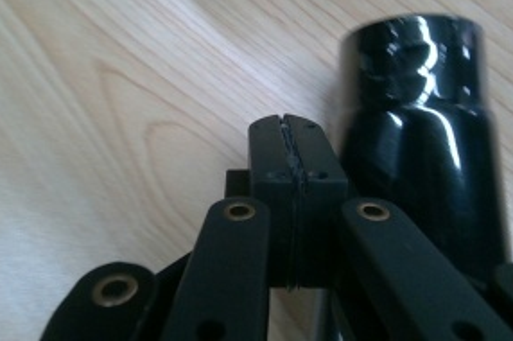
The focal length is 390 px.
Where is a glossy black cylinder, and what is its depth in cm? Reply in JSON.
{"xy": [417, 153], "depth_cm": 7.8}
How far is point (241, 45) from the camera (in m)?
0.14
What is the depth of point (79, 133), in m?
0.13
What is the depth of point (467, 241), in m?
0.07
